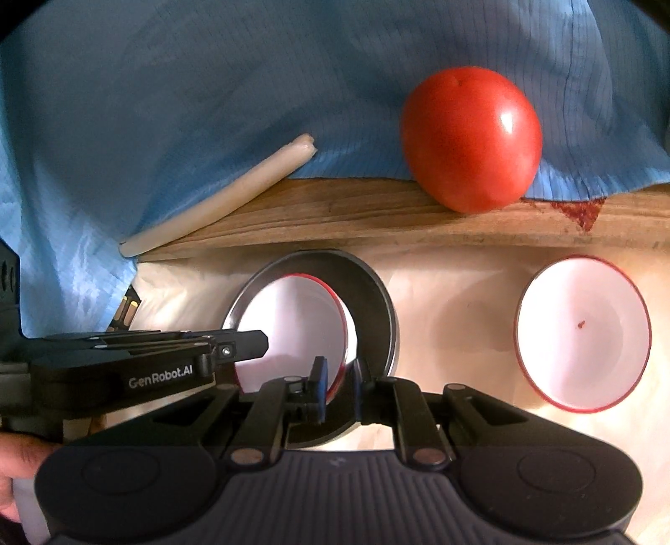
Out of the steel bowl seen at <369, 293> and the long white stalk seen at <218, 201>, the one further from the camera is the long white stalk.
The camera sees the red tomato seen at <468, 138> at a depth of 0.11 meters.
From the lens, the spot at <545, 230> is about 0.13 meters away.
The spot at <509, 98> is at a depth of 0.10 meters.
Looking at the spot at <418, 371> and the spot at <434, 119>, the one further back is the spot at <418, 371>.
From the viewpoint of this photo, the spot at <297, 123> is 0.20 meters away.
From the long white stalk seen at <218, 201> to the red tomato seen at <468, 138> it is 0.19 meters.
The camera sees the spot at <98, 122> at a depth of 0.17 meters.
